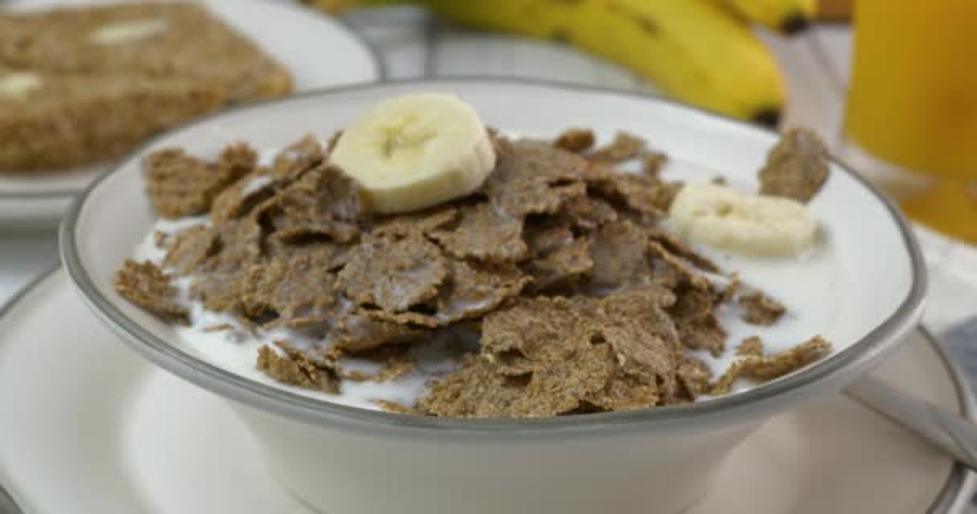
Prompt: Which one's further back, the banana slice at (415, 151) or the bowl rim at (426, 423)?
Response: The banana slice, I'd say.

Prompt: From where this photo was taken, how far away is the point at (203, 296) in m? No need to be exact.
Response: Its depth is about 0.35 m.

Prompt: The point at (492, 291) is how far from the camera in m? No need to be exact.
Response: Around 0.33 m.

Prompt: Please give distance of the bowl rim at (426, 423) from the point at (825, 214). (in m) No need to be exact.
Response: That's roughly 0.14 m.

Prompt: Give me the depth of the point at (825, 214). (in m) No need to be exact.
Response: Estimated at 0.39 m.

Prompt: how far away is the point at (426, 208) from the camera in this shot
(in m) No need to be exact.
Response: 0.36 m from the camera.

